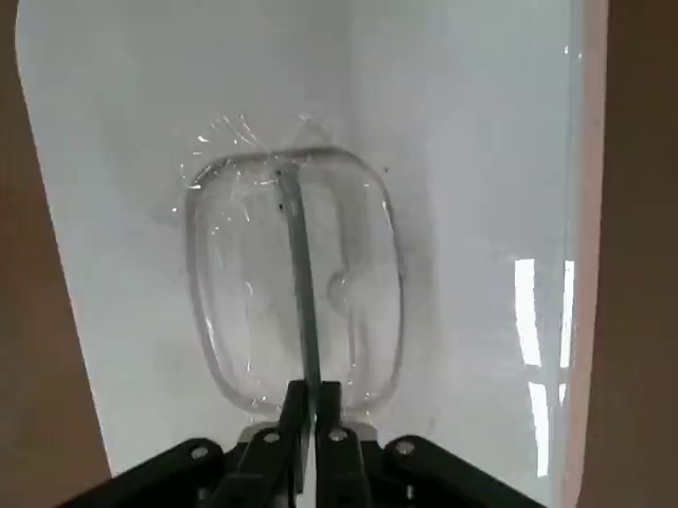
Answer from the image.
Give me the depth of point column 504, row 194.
16.3 centimetres
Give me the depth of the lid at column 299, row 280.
18.0 centimetres
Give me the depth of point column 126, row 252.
18.7 centimetres
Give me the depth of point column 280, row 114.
16.6 centimetres
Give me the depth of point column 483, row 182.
16.3 centimetres
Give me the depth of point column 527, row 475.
19.0 centimetres
